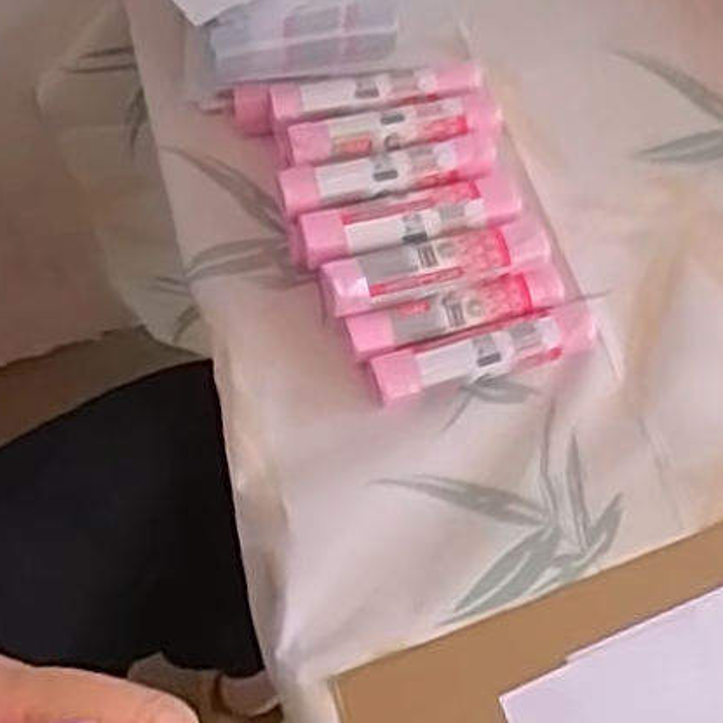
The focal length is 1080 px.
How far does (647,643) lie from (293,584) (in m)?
0.170

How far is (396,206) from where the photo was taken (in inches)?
22.38

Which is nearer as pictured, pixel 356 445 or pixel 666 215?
pixel 356 445

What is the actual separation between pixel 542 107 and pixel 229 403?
0.851 feet

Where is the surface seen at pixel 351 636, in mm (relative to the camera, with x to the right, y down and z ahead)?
(-4, 127, 526)

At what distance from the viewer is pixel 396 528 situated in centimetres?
54.5

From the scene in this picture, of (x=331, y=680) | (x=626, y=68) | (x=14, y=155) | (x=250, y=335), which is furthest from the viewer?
(x=14, y=155)

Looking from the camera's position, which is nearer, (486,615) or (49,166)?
(486,615)

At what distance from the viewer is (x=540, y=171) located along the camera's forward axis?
61.5 centimetres

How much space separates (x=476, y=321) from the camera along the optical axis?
0.575m

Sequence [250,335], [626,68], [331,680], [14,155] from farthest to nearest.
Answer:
[14,155]
[626,68]
[250,335]
[331,680]

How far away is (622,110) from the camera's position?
25.64 inches

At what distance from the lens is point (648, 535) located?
0.551m

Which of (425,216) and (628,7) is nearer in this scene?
(425,216)

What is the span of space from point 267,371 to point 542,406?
0.480 feet

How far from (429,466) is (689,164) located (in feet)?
0.817

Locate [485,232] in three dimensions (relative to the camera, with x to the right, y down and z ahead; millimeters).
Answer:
(66, -68, 568)

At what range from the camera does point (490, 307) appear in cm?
57.3

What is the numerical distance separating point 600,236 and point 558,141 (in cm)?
6.6

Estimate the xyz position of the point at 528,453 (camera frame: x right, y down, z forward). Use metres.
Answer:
(0.086, 0.046, 0.563)

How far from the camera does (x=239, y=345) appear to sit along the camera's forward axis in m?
0.584

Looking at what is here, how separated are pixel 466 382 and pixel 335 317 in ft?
0.249

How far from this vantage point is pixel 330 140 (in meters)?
0.579
